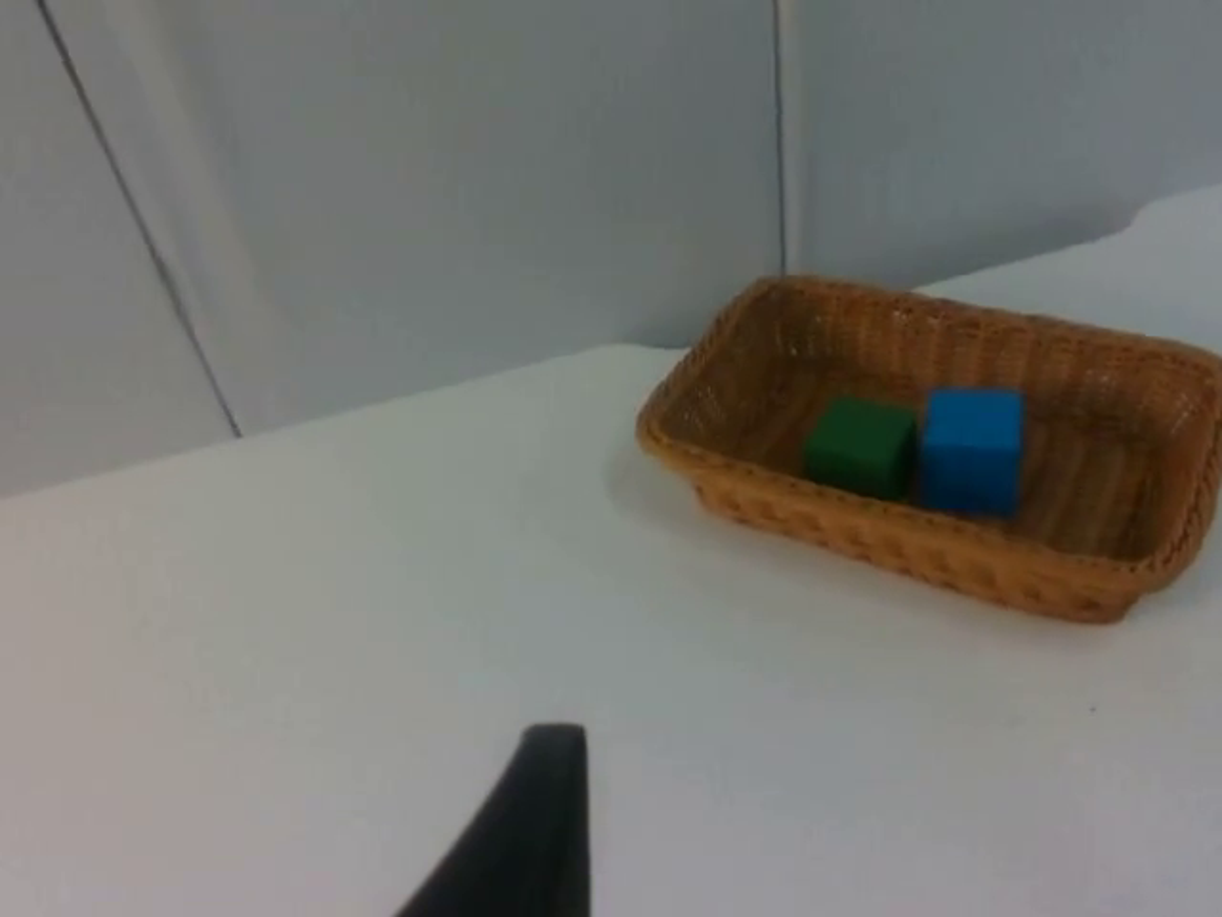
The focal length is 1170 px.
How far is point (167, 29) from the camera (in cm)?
61.4
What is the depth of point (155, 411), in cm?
75.6
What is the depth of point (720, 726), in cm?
57.6
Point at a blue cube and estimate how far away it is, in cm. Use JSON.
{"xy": [970, 451], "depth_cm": 61.8}
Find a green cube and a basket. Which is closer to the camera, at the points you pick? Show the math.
Green cube: at (860, 444), depth ≈ 62.8 cm
Basket: at (1070, 574), depth ≈ 54.4 cm
Compare the depths: 54.4 < 62.8
Closer: basket
